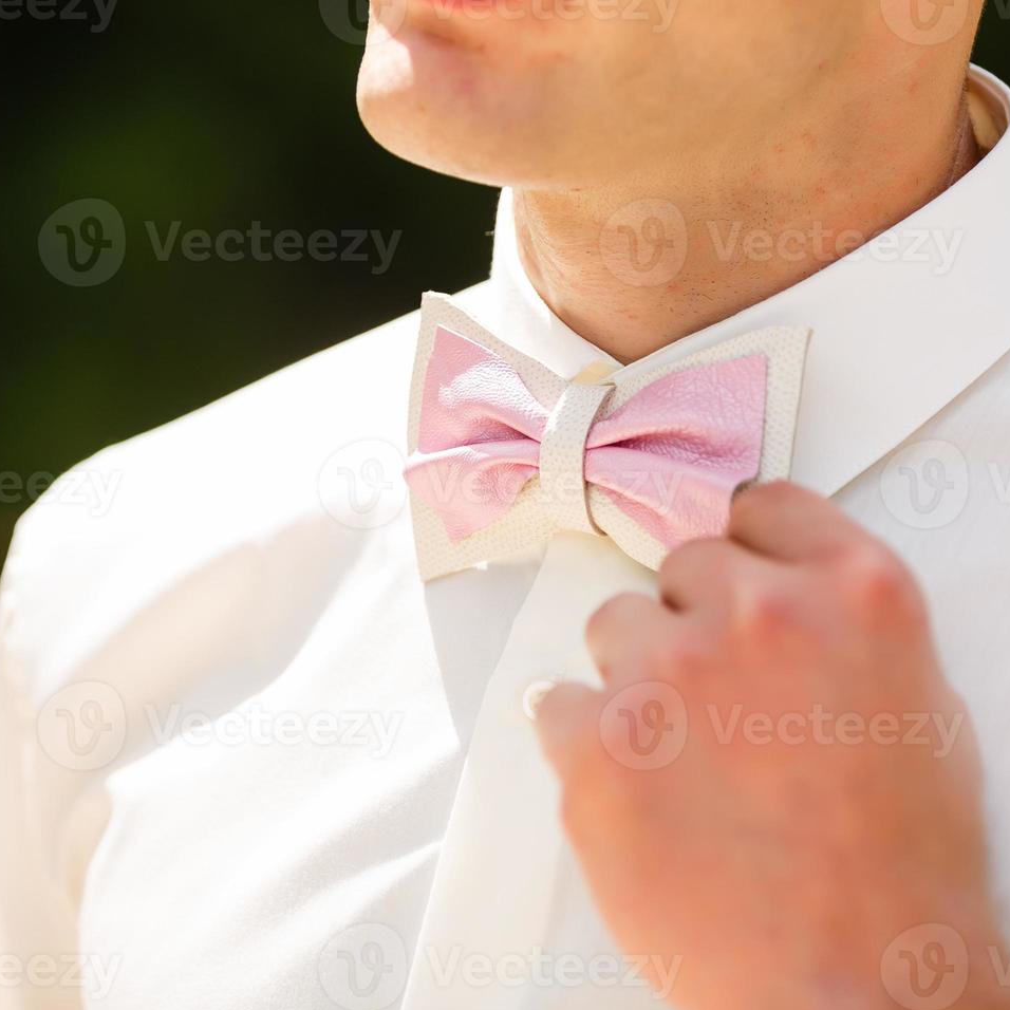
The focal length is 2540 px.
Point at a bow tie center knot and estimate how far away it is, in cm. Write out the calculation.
Pixel: (569, 455)
Edges: (563, 528), (577, 382)
Apparent size = sqrt((577 - 563)**2 + (528 - 382)**2) = 147 px
Physical size ~ 4.1 cm
Depth = focal length * physical size / apparent size = 2540 * 4.1 / 147 = 70.8 cm
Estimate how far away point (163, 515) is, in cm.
84.5
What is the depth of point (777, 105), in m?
0.718
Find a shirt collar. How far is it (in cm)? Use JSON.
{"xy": [872, 304], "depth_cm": 73.3}
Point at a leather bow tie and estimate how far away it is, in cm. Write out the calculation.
Pixel: (587, 442)
Edges: (411, 460), (792, 423)
Apparent size = sqrt((792 - 411)**2 + (460 - 423)**2) = 383 px
Physical size ~ 10.7 cm
Depth = focal length * physical size / apparent size = 2540 * 10.7 / 383 = 71.0 cm
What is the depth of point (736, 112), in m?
0.714
